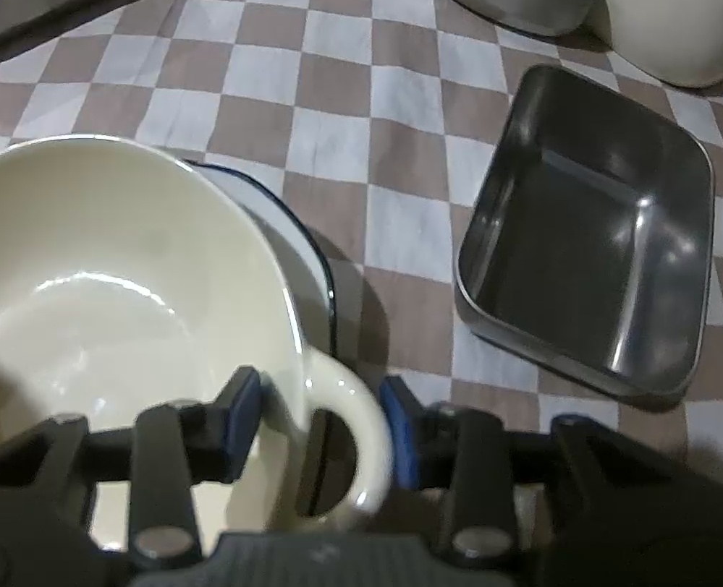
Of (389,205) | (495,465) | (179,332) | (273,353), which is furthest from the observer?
(389,205)

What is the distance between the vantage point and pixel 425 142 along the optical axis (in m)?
0.252

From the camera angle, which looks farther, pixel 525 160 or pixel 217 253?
pixel 525 160

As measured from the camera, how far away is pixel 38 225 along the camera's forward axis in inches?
6.63

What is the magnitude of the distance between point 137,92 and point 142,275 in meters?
0.129

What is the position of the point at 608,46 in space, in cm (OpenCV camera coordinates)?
(16.4, -15.8, 29.8)

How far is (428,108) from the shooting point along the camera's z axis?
0.858 ft

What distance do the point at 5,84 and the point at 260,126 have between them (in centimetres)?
16.5

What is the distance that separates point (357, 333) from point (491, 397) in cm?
6.0

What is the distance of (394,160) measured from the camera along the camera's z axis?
247 millimetres

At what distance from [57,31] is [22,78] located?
0.041 meters

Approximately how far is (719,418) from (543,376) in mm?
99

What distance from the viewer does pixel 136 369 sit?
6.76 inches

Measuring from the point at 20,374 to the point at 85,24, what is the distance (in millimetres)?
227

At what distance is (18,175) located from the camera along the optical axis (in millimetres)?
156

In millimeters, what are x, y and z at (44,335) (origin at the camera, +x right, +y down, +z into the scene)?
(-115, 17, 171)

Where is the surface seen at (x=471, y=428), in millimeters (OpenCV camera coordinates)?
(19, 23, 90)

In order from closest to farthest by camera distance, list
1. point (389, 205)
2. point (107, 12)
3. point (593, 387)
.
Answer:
point (593, 387) < point (389, 205) < point (107, 12)

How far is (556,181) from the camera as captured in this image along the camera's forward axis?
24.8 cm

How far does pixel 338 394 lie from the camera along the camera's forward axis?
4.97 inches

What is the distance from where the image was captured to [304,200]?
23.4 cm

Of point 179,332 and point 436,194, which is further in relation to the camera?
point 436,194
